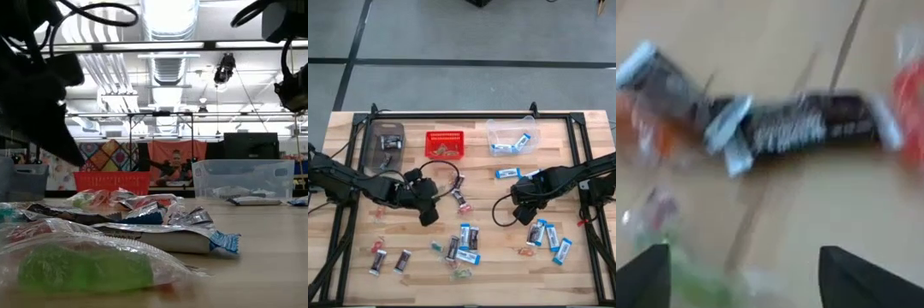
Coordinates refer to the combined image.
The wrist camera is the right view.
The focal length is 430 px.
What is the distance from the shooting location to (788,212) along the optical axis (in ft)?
0.579

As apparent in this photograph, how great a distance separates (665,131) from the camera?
6.89 inches

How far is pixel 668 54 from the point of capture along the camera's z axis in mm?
211

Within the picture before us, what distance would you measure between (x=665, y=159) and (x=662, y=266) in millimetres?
97

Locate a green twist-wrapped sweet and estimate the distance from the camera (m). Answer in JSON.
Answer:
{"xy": [702, 294], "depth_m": 0.159}

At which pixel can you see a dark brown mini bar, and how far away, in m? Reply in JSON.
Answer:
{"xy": [810, 119], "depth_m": 0.179}

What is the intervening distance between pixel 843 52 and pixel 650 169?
0.348 ft

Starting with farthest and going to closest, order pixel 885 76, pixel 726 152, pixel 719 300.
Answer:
1. pixel 885 76
2. pixel 726 152
3. pixel 719 300

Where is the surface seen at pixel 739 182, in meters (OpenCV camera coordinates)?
(-0.013, 0.012, 0.181)

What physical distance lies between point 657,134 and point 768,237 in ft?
0.202

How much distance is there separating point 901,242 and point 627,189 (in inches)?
4.47

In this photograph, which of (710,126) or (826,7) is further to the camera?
(826,7)

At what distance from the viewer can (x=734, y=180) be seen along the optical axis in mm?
182

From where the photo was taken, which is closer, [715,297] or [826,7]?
[715,297]

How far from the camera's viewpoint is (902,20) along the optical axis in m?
0.222

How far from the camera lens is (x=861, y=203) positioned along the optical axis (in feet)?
0.589

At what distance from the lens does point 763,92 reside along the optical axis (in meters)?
0.202

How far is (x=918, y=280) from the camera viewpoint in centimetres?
16.6

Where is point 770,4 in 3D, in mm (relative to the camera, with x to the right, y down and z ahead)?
(-1, -75, 226)
